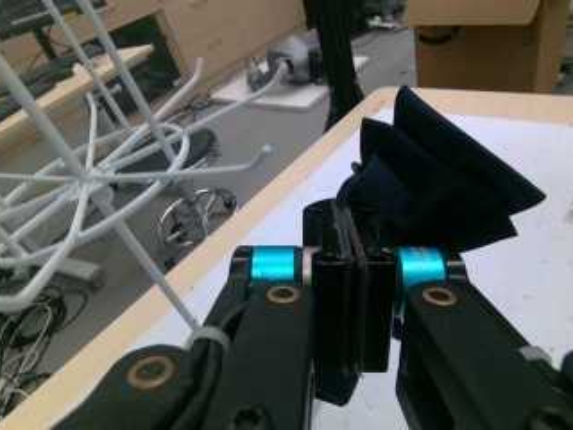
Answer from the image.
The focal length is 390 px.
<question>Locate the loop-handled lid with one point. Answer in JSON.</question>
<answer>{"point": null}</answer>
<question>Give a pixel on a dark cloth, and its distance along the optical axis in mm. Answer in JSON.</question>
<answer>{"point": [436, 183], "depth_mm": 118}</answer>
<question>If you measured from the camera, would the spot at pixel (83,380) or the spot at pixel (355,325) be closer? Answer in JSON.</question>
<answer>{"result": "spot at pixel (355,325)"}</answer>
